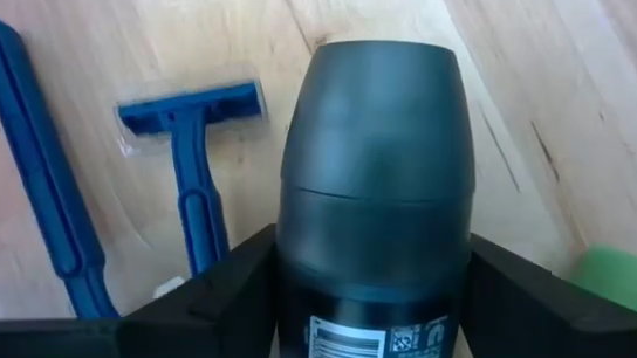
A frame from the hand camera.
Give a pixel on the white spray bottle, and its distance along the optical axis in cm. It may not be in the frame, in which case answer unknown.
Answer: unknown
